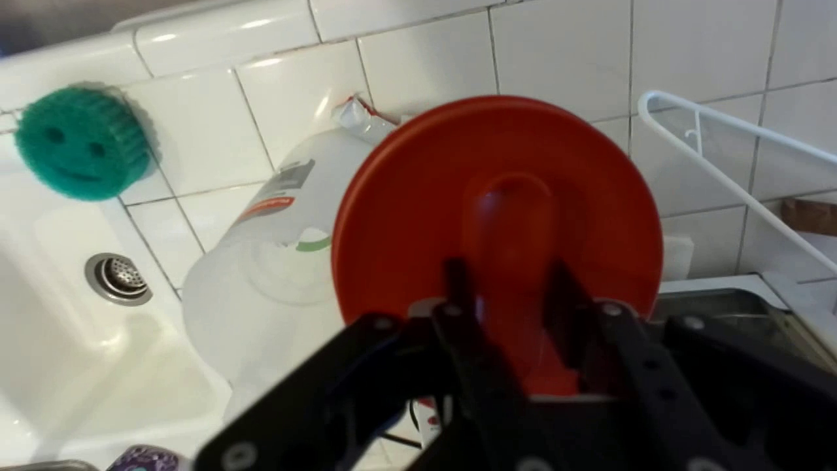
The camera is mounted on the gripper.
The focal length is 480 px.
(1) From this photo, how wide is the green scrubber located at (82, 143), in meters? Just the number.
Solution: 0.102
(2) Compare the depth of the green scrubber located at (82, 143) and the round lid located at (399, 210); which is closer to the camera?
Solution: round lid
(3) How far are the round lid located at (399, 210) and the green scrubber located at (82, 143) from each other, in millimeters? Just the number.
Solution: 401
